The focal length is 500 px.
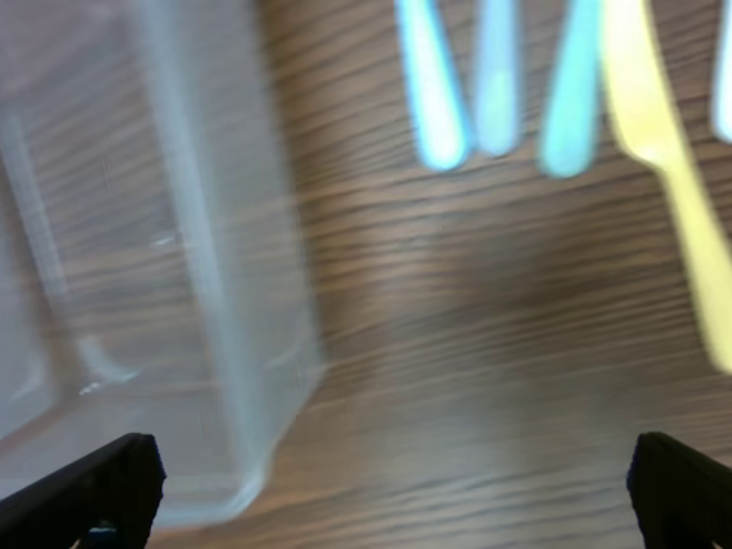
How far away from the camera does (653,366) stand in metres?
0.22

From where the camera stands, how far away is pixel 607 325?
0.22 m

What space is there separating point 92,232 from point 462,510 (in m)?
0.26

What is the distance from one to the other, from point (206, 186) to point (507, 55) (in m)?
0.16

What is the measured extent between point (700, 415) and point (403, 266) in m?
0.15

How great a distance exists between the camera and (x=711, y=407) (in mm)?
214

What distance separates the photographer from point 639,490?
0.294 feet

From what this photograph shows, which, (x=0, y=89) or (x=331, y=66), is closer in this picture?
(x=331, y=66)

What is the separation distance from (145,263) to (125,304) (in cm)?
3.0

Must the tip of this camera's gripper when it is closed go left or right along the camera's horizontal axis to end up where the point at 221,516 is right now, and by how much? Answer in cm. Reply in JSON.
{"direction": "left", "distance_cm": 5.5}

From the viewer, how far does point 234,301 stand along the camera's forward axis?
27.0 centimetres

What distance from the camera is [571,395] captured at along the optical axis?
0.23 metres

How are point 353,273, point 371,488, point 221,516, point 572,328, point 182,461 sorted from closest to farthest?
point 221,516 < point 572,328 < point 353,273 < point 371,488 < point 182,461

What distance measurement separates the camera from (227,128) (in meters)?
0.25

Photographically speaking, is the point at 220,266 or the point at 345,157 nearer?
the point at 345,157

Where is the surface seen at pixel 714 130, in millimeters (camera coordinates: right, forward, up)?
(141, 191, 58)

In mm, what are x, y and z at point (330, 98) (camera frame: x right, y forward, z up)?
(-17, 233, 83)

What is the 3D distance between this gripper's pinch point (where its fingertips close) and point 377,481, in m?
0.19

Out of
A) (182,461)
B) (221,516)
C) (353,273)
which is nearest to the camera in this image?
(221,516)

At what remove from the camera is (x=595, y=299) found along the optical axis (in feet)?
0.72

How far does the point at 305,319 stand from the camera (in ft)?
0.85

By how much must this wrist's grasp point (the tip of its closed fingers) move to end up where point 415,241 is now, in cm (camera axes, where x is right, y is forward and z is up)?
(2.0, 14.2, 5.0)

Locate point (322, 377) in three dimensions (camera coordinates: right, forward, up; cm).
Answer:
(-2.3, 26.6, -5.5)

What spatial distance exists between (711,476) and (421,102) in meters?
0.18

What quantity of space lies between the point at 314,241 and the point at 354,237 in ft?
0.07

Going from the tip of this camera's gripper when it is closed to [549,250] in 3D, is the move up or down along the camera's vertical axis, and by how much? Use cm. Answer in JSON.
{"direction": "up", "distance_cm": 4.5}
